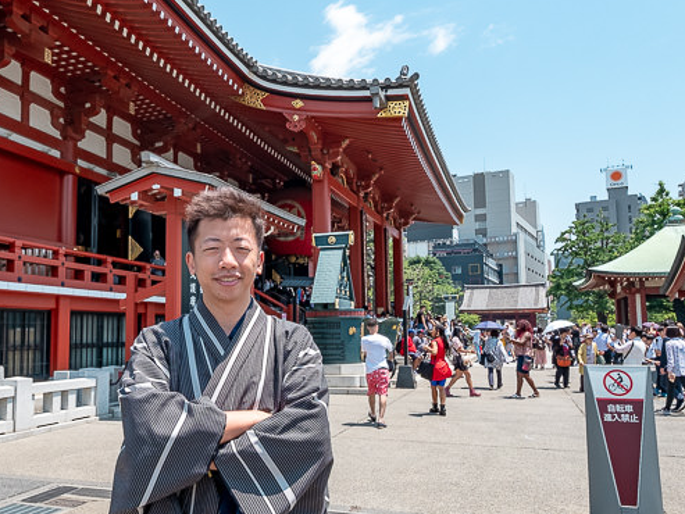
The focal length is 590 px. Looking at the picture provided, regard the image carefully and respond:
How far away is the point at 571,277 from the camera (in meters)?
36.9

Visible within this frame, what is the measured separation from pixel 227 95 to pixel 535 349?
55.9 feet

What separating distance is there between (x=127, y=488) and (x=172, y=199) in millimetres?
7643

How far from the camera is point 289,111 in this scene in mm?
12971

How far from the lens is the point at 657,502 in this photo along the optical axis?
3.95m

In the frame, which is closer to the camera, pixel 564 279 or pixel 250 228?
pixel 250 228

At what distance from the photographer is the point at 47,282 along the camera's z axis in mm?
9281

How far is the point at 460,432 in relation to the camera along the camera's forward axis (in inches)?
298

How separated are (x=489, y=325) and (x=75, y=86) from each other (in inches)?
508

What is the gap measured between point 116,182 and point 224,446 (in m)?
7.96

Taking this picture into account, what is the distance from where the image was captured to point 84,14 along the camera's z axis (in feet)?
30.3

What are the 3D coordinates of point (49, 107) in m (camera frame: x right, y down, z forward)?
(-5.61, -2.86, 10.90)

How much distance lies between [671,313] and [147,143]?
35.1 meters

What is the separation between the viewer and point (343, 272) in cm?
1288

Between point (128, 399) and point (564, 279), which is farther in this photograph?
point (564, 279)

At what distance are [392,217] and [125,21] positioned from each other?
49.1ft

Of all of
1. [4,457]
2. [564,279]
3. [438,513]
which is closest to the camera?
[438,513]

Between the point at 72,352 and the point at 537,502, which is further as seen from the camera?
the point at 72,352

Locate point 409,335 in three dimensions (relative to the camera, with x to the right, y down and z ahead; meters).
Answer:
(1.69, 2.04, 15.47)

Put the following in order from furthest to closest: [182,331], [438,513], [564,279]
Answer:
1. [564,279]
2. [438,513]
3. [182,331]

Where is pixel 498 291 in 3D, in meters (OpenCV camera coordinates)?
(15.45, 3.49, 61.20)

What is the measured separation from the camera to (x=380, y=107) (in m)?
12.5

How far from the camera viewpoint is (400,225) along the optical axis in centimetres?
2469
